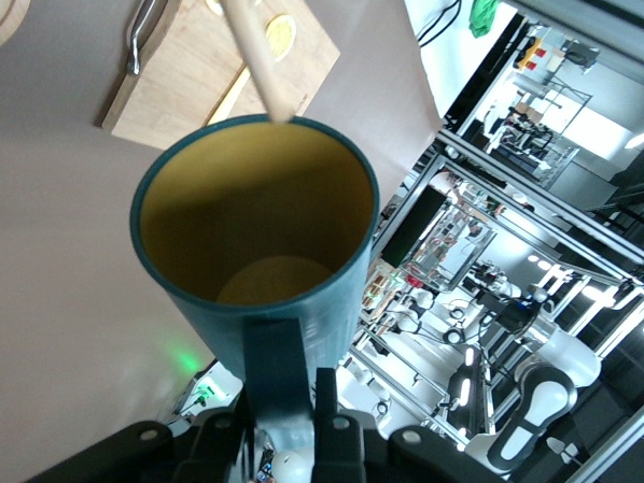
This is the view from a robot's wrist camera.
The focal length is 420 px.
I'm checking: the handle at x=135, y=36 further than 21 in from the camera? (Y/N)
N
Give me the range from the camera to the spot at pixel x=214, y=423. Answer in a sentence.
The spot at pixel x=214, y=423 sits about 4.6 in away.
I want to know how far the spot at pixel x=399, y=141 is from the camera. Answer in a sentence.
I'd estimate 51.7 in.
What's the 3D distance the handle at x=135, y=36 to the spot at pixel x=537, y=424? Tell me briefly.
37.7 in
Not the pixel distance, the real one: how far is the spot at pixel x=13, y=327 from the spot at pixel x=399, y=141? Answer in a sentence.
I get 43.6 in.
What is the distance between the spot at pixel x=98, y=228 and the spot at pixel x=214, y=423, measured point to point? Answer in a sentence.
That's roughly 17.9 in.
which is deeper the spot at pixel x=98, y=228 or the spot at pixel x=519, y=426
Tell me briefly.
Farther: the spot at pixel x=519, y=426
